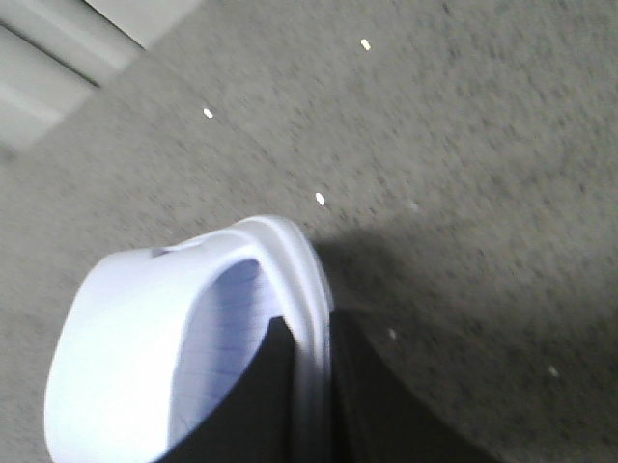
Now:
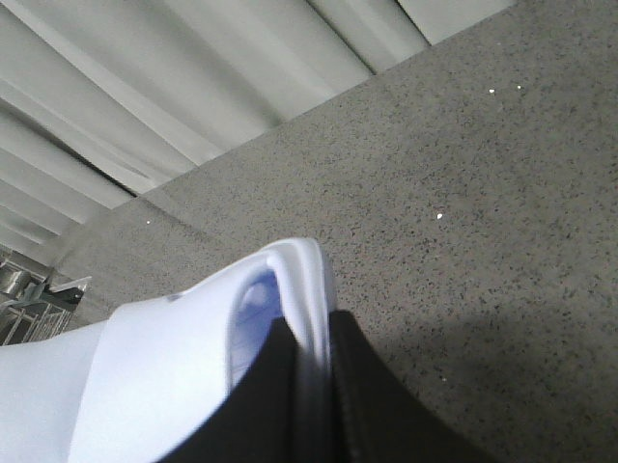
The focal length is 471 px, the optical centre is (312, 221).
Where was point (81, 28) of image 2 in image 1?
out of view
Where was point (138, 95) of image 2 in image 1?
out of view
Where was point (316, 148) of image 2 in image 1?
[50, 184]
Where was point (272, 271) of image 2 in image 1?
moved
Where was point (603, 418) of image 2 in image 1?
hidden
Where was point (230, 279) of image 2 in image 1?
moved
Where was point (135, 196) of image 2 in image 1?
out of view
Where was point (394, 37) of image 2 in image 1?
[104, 52]
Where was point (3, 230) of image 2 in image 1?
out of view
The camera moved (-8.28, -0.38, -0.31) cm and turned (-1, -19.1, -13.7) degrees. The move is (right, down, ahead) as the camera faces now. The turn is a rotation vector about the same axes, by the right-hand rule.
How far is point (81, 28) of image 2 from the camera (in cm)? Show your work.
Match in image 1: out of view, so can't triangulate
Estimated depth ~ 58.2 cm
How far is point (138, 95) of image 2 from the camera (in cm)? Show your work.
Match in image 1: out of view, so can't triangulate
Estimated depth ~ 66.3 cm
